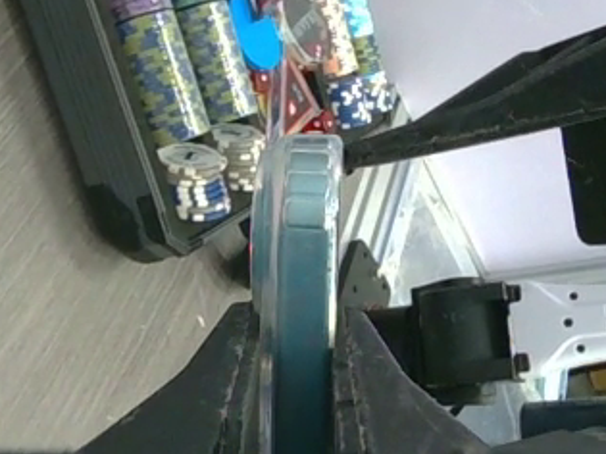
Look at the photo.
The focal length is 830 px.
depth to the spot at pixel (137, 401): 18 inches
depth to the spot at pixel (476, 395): 22 inches
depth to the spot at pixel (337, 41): 24 inches
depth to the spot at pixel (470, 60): 32 inches
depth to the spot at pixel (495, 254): 38 inches
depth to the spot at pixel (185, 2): 18 inches
